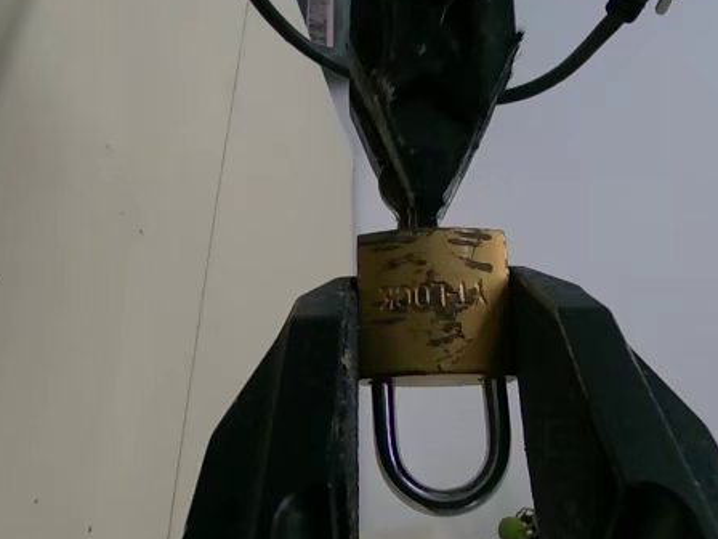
the depth at the brass padlock, in inches? Number only. (Use can't see it if it's out of view.)
3.7
Pick the farther one: pixel x=231, y=158 or pixel x=550, y=358.
pixel x=231, y=158
